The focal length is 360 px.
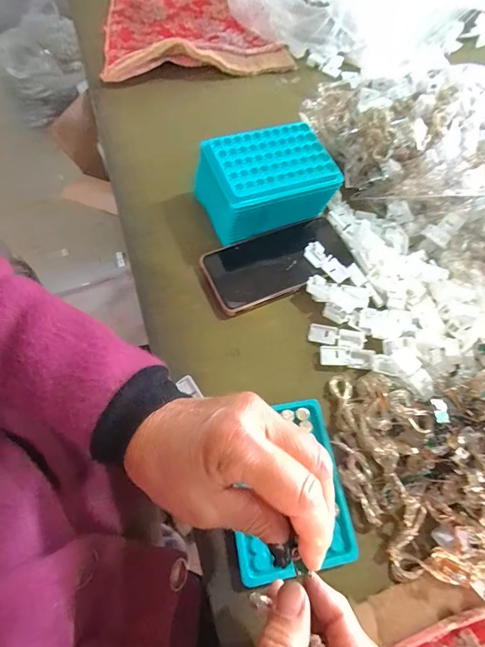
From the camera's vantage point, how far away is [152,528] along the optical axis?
1.241 ft

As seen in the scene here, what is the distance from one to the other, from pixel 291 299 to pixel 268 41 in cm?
46.6

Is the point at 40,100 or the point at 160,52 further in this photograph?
the point at 40,100

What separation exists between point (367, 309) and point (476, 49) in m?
0.637

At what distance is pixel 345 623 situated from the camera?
0.187 meters

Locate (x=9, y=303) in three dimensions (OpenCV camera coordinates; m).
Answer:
(-0.155, -0.013, 0.240)

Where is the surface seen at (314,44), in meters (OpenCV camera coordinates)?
(0.112, -0.431, 0.556)

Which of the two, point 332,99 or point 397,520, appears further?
point 332,99

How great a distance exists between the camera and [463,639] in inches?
10.90

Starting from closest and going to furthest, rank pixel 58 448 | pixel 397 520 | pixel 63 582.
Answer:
pixel 63 582, pixel 397 520, pixel 58 448

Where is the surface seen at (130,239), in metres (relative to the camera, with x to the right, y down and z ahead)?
(-0.132, -0.099, 0.426)

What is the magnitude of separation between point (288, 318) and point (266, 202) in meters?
0.123

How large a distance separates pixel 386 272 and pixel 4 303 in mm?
349

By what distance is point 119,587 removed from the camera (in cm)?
34.3

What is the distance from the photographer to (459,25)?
2.108 feet

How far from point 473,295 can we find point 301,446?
0.879 feet

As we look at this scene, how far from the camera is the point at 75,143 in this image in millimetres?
1149

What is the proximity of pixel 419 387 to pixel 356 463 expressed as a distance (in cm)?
10.0

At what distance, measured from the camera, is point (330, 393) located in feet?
1.162

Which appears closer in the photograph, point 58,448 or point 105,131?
point 58,448

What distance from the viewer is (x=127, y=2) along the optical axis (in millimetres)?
575

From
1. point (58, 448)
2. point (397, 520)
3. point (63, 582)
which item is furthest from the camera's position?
point (58, 448)

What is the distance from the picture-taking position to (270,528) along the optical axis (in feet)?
0.665
